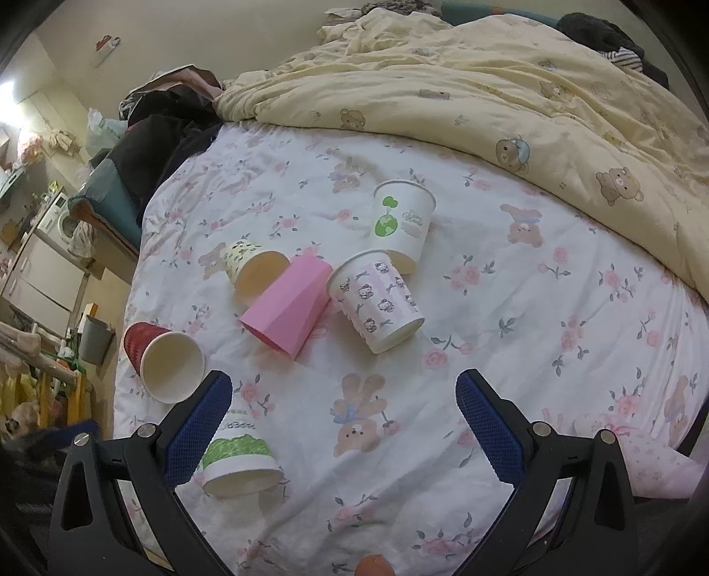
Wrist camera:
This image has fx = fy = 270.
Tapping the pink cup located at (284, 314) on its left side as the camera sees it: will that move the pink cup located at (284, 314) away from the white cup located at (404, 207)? no
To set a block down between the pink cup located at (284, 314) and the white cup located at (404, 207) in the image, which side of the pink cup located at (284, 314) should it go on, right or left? right
